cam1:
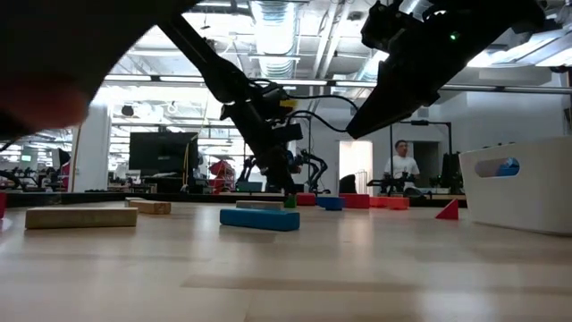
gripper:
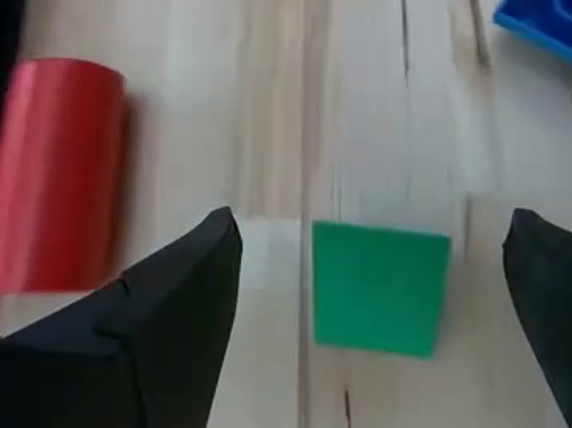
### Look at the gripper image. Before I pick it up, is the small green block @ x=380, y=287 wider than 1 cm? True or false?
true

